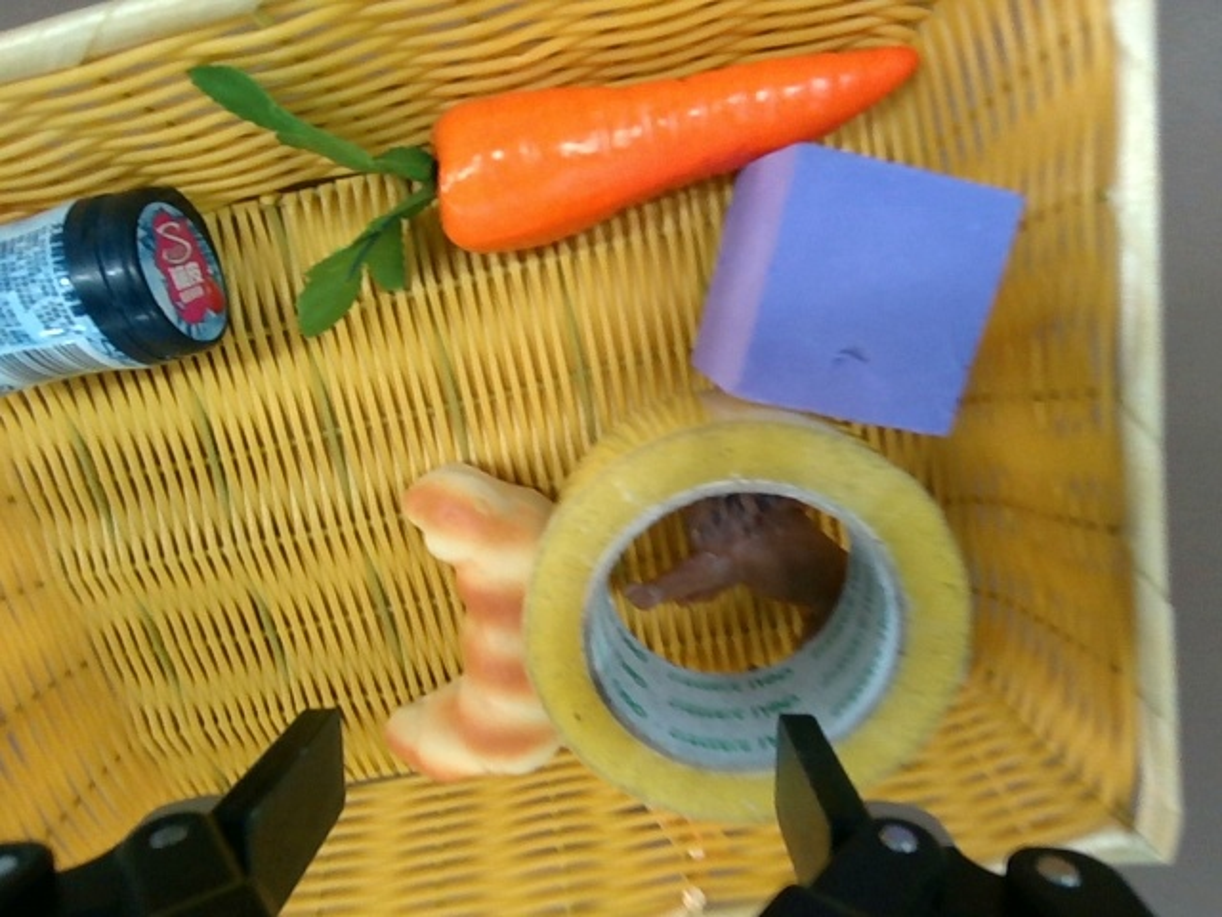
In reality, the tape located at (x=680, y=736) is 110 mm wide.
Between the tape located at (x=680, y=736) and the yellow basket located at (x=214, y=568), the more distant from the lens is the yellow basket.
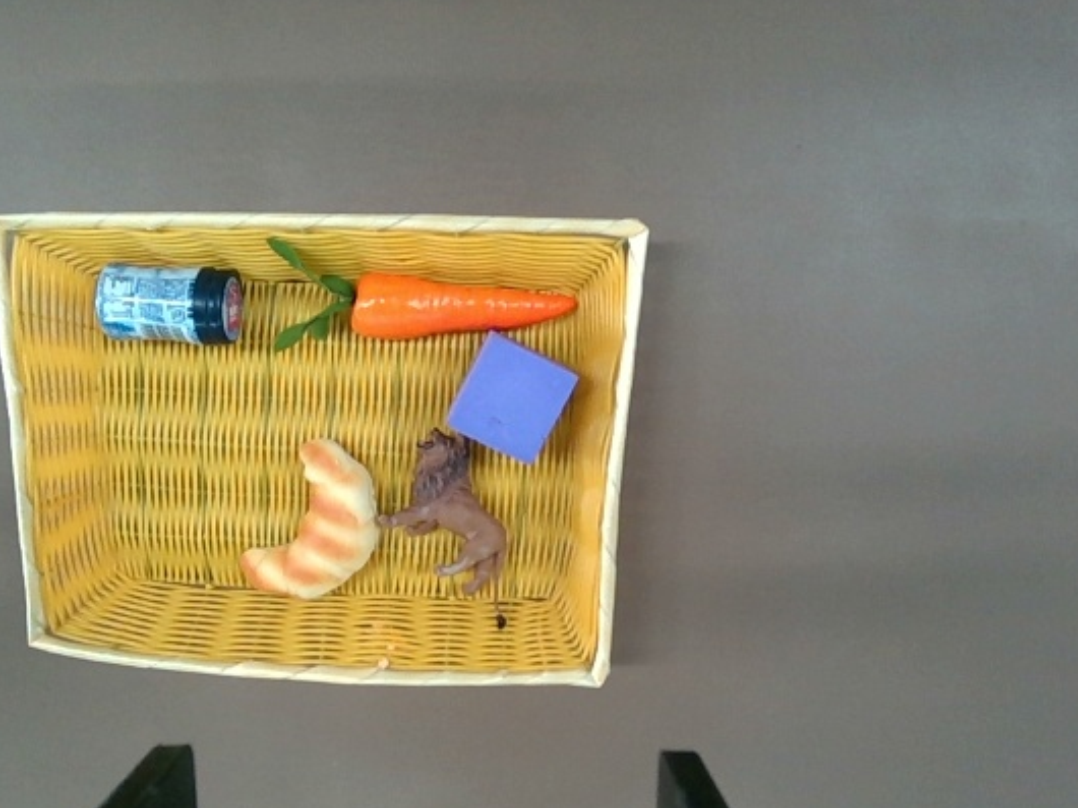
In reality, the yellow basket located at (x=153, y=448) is 379 mm wide.
